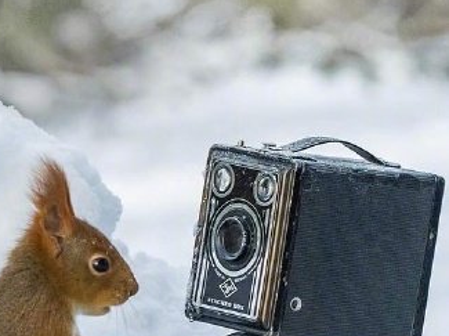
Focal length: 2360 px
What depth would a depth sensor at the camera report for the vintage box camera (m)? Number only.
1.36

